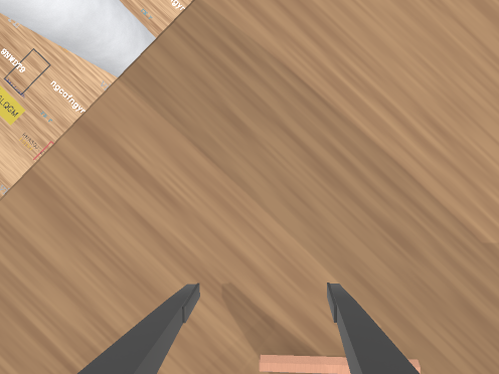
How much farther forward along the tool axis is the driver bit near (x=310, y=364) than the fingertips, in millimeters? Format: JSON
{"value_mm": 15}
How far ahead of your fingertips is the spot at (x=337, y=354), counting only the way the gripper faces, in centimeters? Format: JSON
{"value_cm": 2.3}
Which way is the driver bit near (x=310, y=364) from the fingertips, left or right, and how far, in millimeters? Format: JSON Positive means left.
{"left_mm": -23}
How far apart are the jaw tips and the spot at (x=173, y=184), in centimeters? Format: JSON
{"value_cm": 7.4}
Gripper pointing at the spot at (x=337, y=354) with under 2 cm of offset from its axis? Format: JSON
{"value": false}
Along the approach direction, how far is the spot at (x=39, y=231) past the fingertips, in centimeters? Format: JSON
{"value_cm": 2.8}
